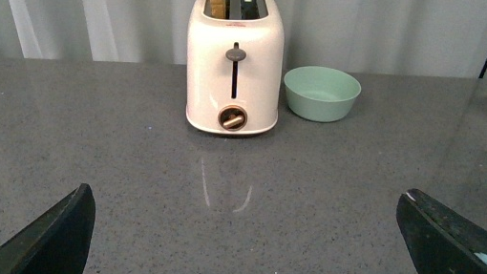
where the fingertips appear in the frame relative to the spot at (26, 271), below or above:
above
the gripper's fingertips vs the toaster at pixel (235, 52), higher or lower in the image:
lower
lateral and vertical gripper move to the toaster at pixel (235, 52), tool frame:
right: 0.023 meters and down: 0.088 meters
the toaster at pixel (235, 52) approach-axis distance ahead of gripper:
0.357 meters
